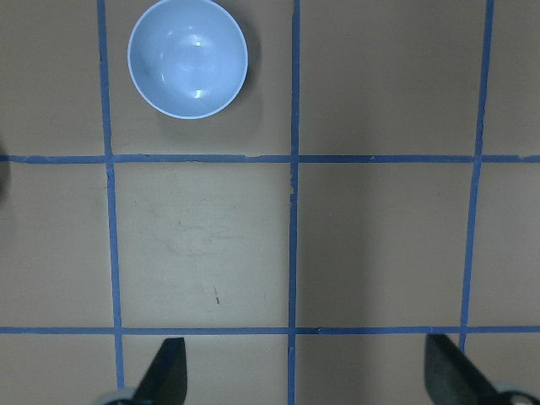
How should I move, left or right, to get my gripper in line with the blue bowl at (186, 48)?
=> Pretty sure it's left.
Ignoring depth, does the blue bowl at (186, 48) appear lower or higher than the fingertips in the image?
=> The blue bowl at (186, 48) is higher in the image.
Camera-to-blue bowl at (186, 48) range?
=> That's 0.480 metres.
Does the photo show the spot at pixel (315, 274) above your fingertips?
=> Yes.
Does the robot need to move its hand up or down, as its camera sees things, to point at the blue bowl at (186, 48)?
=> Move the hand up.
